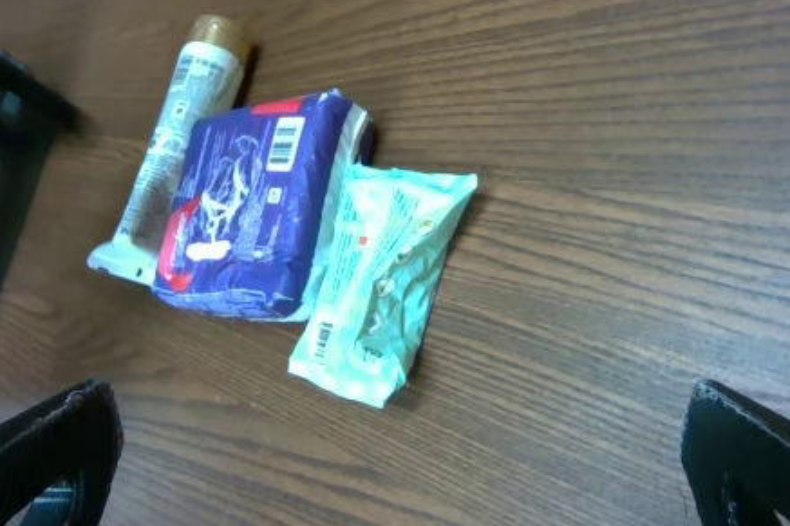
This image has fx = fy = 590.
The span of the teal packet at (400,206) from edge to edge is 58 millimetres.
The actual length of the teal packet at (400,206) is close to 121 millimetres.
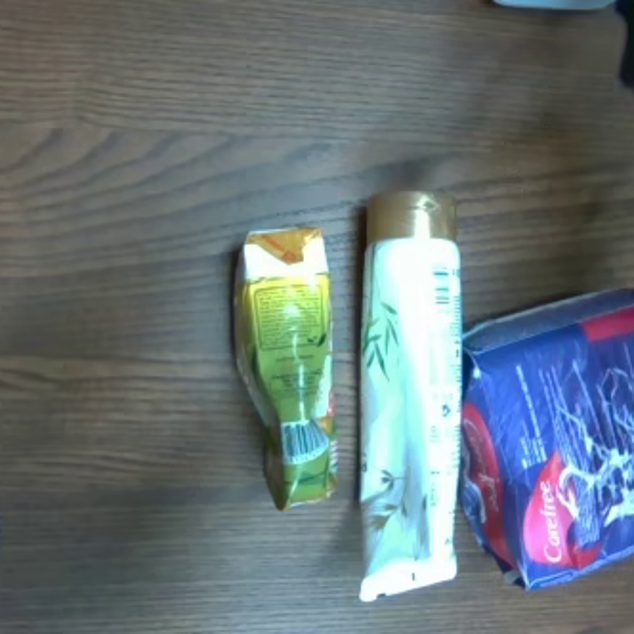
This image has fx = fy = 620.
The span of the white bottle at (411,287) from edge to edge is 51 millimetres.
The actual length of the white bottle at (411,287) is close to 196 millimetres.
